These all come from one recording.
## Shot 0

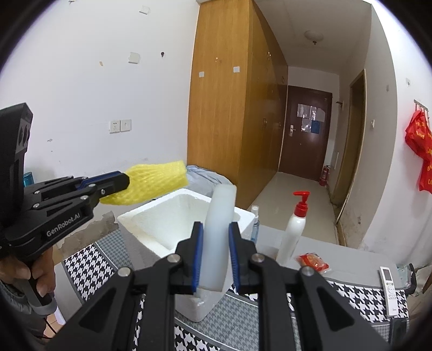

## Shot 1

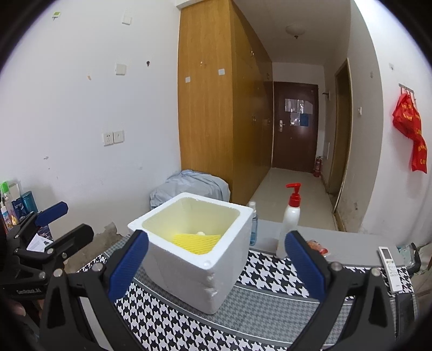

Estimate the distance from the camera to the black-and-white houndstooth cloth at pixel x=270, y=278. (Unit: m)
0.324 m.
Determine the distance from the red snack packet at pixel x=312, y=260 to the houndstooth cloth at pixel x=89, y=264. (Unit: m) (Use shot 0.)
0.567 m.
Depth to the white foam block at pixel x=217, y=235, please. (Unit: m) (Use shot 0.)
0.123 m.
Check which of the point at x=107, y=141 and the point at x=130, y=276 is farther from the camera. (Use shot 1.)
The point at x=107, y=141.
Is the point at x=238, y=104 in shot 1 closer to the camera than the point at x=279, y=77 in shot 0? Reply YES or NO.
YES.
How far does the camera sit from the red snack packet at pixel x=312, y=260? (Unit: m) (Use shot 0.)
0.337 m.
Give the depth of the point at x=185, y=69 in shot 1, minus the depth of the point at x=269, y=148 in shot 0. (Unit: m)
-1.103 m.
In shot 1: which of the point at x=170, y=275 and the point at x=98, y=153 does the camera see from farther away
The point at x=98, y=153.
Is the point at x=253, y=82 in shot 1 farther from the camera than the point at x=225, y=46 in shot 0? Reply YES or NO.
YES.
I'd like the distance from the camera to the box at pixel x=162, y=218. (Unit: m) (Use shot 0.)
0.315 m.
